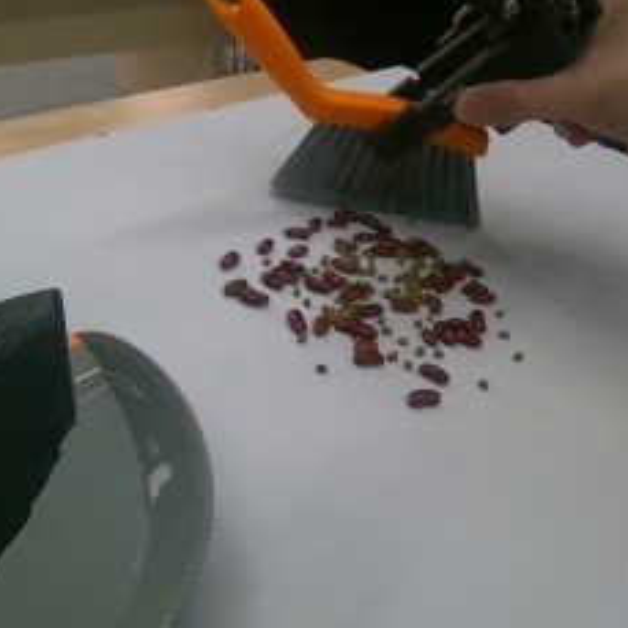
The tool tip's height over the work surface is 0.127 m.
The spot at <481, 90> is 0.106 m above the work surface.
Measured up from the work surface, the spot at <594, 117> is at 0.105 m.
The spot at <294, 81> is 0.085 m above the work surface.
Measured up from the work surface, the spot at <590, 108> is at 0.109 m.
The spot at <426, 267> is 0.000 m above the work surface.
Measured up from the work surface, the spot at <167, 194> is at 0.000 m.
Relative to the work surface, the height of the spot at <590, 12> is 0.149 m.
